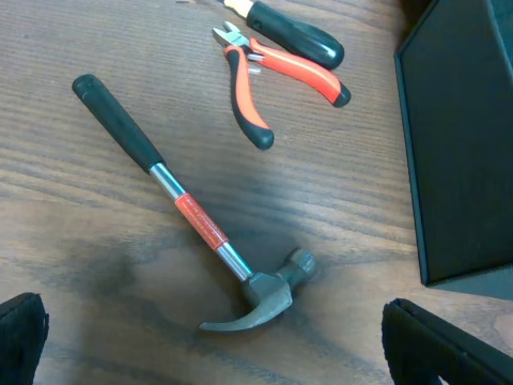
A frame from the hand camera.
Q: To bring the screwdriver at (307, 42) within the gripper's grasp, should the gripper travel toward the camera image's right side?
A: yes
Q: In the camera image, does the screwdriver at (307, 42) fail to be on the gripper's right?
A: no
